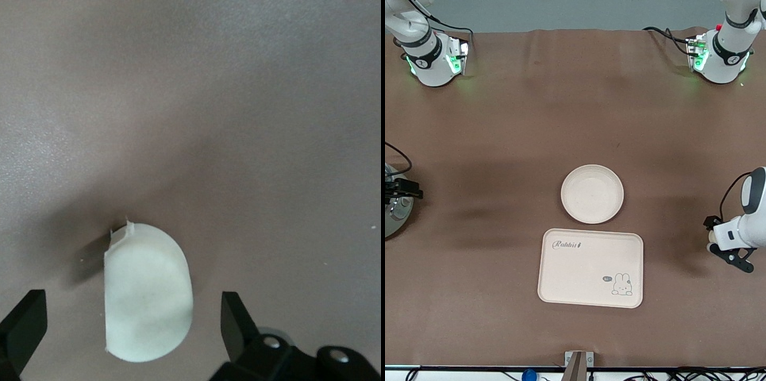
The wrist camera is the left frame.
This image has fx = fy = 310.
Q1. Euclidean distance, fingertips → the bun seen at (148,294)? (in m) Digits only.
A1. 0.038

